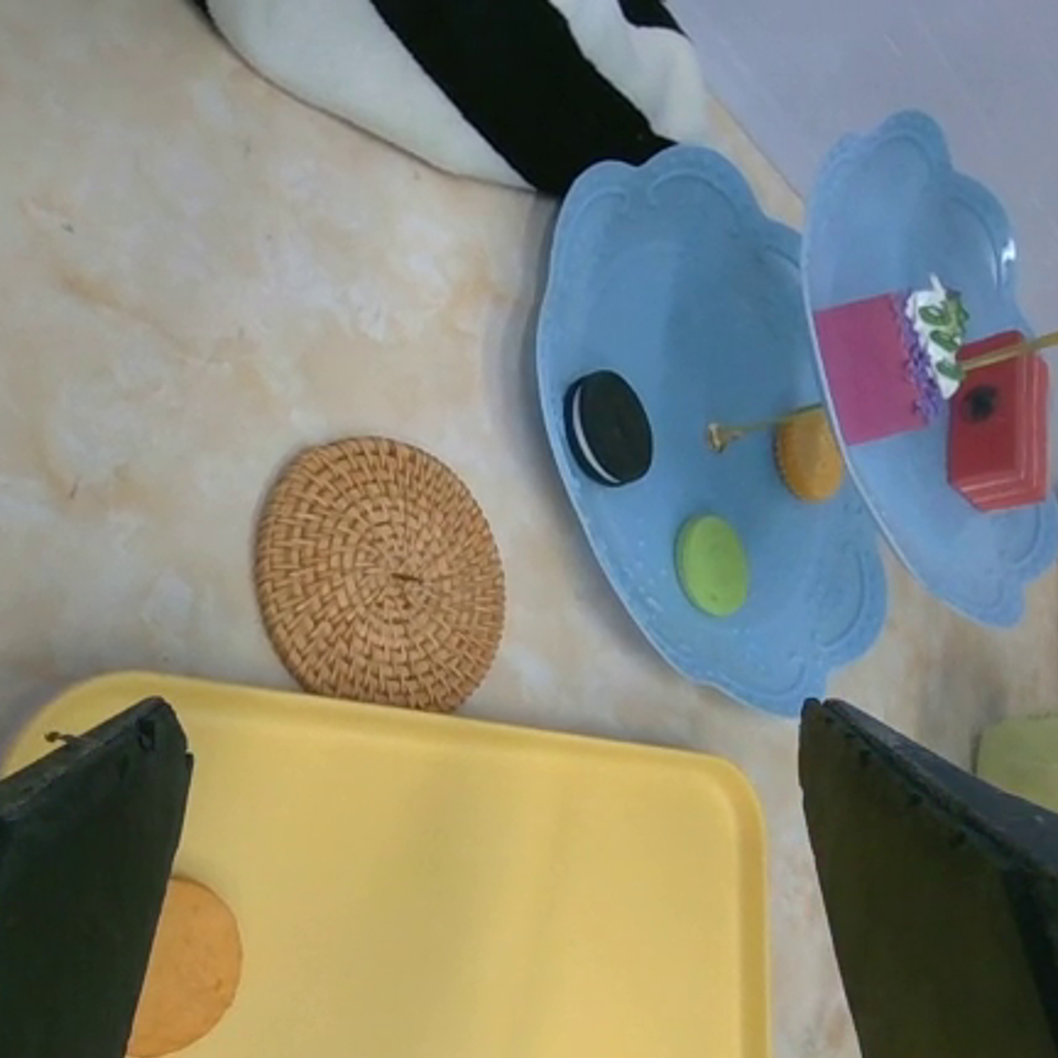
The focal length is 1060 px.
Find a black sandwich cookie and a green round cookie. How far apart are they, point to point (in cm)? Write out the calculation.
Black sandwich cookie: pixel (606, 415), depth ≈ 42.3 cm
Green round cookie: pixel (706, 544), depth ≈ 46.1 cm
Difference in the image plane ≈ 7.0 cm
Depth difference = 46.1 - 42.3 = 3.8 cm
Distance = √(difference in the image plane² + depth difference²) = √(7.0² + 3.8²) = 8.0 cm
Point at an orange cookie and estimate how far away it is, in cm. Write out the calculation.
Location: (194, 961)
Opposite edges: (173, 1052), (213, 895)
Size in the image = √((213 - 173)² + (1052 - 895)²) = 162 px
Real size ≈ 3.9 cm
Distance = focal length · real size / size in the image = 1060 · 3.9 / 162 = 25.5 cm
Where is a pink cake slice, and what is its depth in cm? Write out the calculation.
Location: (865, 331)
Opposite edges: (856, 302), (884, 436)
Size in the image = √((884 - 856)² + (436 - 302)²) = 137 px
Real size ≈ 4.6 cm
Distance = focal length · real size / size in the image = 1060 · 4.6 / 137 = 35.6 cm
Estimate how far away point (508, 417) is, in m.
0.41
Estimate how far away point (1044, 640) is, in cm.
72.9
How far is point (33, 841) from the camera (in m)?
0.10
